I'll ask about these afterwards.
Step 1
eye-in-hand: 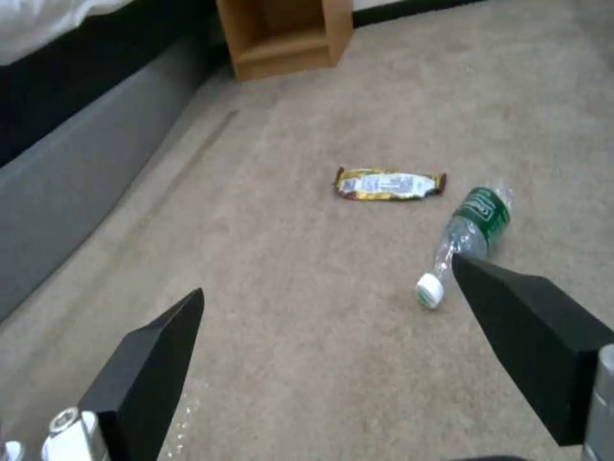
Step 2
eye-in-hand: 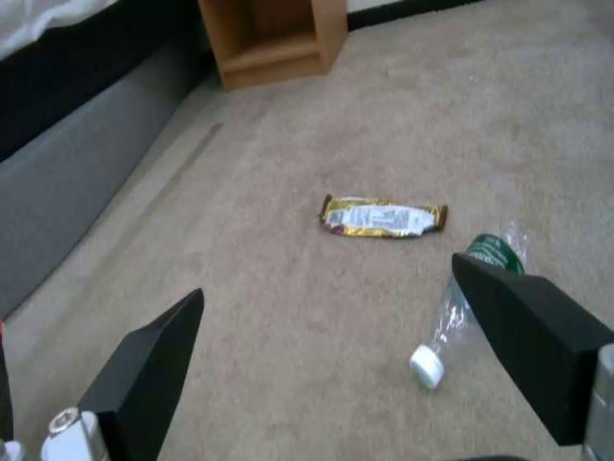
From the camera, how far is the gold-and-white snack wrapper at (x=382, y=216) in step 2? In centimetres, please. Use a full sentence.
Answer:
Judging by eye, the gold-and-white snack wrapper at (x=382, y=216) in step 2 is 49.0 cm from the camera.
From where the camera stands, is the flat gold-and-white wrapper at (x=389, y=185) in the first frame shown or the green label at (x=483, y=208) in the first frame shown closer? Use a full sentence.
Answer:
In the depth comparison of the flat gold-and-white wrapper at (x=389, y=185) in the first frame shown and the green label at (x=483, y=208) in the first frame shown, the closer one is the green label.
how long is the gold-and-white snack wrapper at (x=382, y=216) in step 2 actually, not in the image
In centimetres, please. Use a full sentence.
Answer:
A ruler laid along the gold-and-white snack wrapper at (x=382, y=216) in step 2 would read about 19.8 cm.
